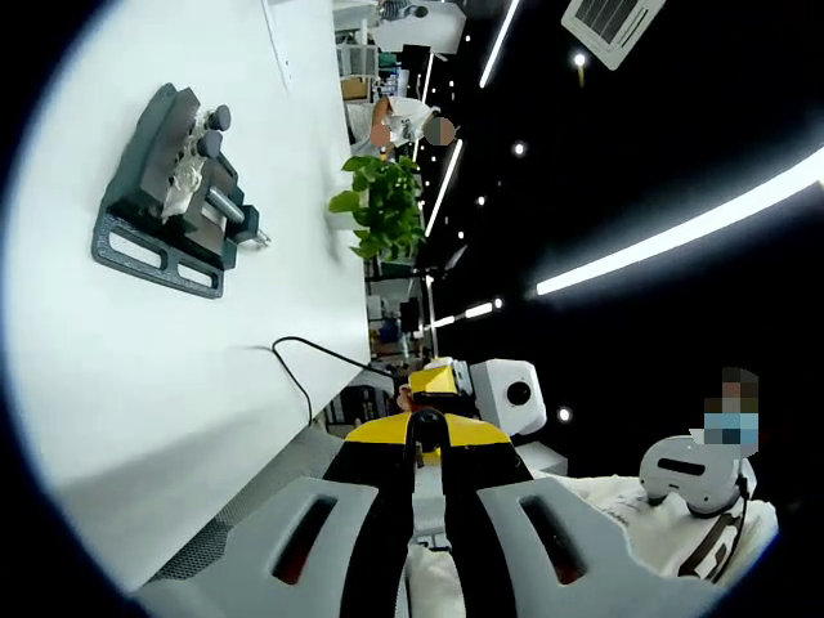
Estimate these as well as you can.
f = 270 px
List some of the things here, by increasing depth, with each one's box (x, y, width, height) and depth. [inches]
- green potted plant: [328, 156, 97, 105], 28.4 in
- cardboard box: [341, 77, 27, 23], 140.6 in

